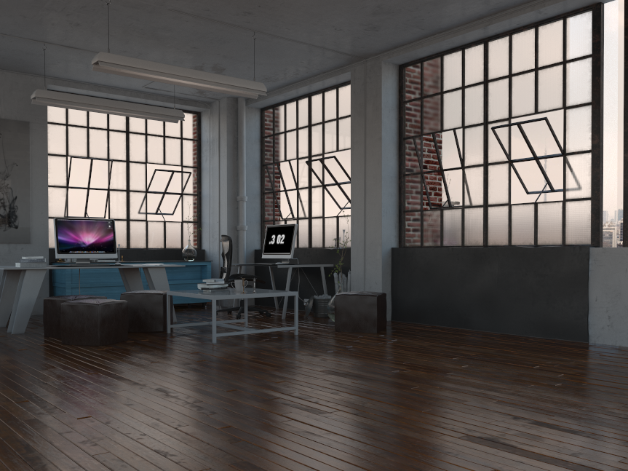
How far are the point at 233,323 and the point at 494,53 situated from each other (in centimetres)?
422

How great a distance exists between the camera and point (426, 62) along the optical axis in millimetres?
7827

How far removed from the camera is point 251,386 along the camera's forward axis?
4.03 metres

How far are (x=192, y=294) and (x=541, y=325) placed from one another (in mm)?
3448

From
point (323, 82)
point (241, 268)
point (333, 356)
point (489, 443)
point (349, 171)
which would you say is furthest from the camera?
point (349, 171)

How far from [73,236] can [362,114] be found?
12.5 feet

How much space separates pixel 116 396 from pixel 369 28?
4911mm

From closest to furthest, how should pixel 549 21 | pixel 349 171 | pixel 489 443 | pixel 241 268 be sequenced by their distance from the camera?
pixel 489 443
pixel 549 21
pixel 241 268
pixel 349 171

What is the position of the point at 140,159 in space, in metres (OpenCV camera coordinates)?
(-2.71, -1.19, 10.07)

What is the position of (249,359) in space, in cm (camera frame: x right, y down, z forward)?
(-51, 98, 506)

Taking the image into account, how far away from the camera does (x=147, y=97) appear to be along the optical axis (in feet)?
32.3

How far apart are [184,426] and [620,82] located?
35.4 m

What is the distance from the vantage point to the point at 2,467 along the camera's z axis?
2496 millimetres

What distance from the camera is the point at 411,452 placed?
2700 millimetres

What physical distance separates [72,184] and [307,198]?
3433 mm

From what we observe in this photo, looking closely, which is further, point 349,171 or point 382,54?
point 349,171

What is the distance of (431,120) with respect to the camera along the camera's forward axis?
305 inches

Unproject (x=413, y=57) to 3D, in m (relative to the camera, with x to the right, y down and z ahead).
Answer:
(1.19, -2.12, 7.79)

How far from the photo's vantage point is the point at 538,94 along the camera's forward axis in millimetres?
6650

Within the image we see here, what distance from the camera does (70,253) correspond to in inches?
292

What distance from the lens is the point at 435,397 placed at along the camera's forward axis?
12.3ft

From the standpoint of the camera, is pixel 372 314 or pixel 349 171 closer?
pixel 372 314

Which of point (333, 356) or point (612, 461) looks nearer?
point (612, 461)
